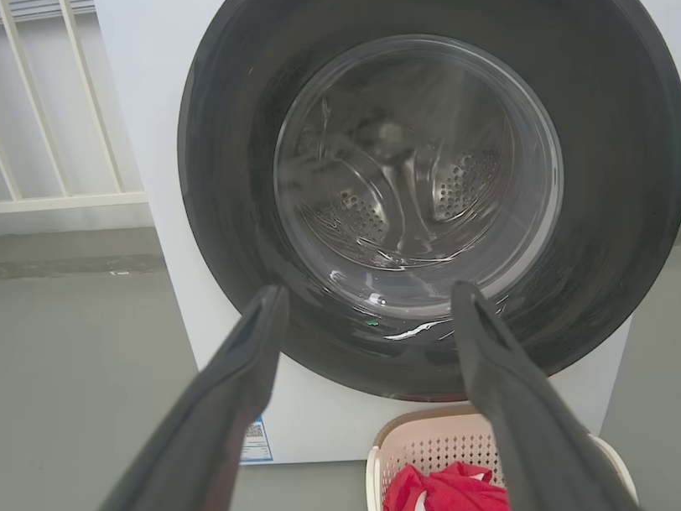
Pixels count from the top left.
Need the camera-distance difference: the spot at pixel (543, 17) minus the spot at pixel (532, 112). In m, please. Something like -0.063 meters.
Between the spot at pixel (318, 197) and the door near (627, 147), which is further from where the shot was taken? The spot at pixel (318, 197) is deeper.
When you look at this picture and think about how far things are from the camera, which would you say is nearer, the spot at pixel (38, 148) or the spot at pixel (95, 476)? Should be the spot at pixel (95, 476).
